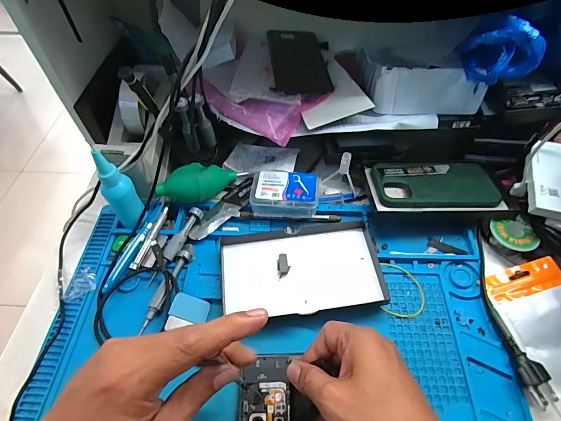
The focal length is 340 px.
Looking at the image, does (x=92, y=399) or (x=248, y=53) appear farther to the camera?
(x=248, y=53)

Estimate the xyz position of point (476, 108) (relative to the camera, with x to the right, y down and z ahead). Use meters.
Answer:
(0.248, -0.129, 0.436)

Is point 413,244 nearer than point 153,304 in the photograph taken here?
No

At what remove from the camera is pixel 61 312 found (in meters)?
0.379

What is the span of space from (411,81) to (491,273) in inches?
9.64

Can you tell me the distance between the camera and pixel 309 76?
0.461 meters

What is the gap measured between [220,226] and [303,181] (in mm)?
120

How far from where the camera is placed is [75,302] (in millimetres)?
387

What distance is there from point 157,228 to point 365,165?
0.283 metres

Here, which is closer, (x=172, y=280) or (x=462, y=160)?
(x=172, y=280)

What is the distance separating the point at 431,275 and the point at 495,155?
0.192 meters

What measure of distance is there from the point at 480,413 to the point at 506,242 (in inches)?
7.40

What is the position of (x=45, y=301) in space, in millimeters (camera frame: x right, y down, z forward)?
(-265, 102, 389)

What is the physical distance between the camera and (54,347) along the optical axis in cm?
35.9

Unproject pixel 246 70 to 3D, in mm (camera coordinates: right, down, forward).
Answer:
(-45, -186, 457)

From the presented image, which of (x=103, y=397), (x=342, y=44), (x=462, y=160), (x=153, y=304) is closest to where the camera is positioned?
(x=103, y=397)

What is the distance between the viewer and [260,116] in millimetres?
439

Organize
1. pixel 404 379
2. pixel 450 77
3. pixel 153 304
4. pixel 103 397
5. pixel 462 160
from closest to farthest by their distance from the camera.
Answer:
1. pixel 103 397
2. pixel 404 379
3. pixel 153 304
4. pixel 450 77
5. pixel 462 160

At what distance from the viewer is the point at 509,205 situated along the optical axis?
419mm

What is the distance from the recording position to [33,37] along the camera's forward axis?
371 millimetres

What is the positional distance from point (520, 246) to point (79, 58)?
587mm

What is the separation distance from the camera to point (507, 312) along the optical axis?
0.365m

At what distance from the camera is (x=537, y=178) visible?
1.290ft
